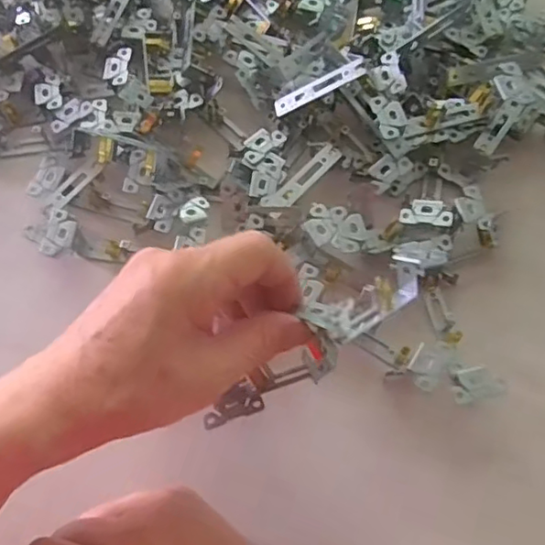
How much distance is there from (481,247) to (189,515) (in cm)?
25.3

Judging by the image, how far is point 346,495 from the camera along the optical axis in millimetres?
359

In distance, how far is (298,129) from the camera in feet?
1.457

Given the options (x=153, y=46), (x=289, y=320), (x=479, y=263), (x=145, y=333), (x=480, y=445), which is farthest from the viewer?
(x=153, y=46)

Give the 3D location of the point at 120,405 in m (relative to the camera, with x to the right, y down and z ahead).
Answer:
(-0.063, 0.055, 0.248)

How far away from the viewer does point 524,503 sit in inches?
13.95

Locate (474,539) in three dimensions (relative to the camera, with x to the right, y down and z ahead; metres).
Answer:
(0.115, 0.153, 0.348)

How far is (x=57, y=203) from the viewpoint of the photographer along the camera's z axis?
0.407 metres

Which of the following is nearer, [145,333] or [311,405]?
[145,333]

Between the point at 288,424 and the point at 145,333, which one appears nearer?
the point at 145,333

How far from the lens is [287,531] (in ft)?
1.140

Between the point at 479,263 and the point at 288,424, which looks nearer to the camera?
the point at 288,424

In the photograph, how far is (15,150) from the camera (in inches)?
17.70

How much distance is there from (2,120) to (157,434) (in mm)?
268

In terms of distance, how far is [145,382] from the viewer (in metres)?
0.250

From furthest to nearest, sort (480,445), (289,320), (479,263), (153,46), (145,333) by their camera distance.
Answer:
(153,46) → (479,263) → (480,445) → (289,320) → (145,333)

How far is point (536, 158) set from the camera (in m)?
0.439

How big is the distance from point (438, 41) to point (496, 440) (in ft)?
0.940

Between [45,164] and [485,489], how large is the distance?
14.02 inches

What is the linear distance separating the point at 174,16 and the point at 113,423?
0.348 m

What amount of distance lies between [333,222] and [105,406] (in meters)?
0.196

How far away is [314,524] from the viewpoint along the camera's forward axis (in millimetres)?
352

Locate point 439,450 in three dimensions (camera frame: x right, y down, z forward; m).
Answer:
(0.100, 0.107, 0.366)
